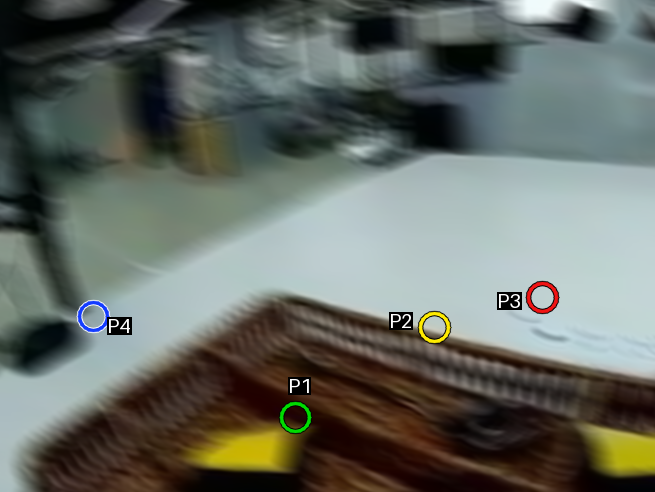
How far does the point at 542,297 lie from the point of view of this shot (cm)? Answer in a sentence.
I'd say 36.9 centimeters.

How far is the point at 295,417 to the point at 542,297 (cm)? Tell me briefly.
approx 24.4 centimeters

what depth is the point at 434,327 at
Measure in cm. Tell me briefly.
Approximately 36.5 centimeters.

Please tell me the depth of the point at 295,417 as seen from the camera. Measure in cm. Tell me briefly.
Roughly 26.0 centimeters from the viewpoint.

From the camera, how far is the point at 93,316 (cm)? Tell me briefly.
Close to 51.5 centimeters.

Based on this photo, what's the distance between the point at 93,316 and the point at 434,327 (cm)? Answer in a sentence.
The distance is about 41.5 centimeters.

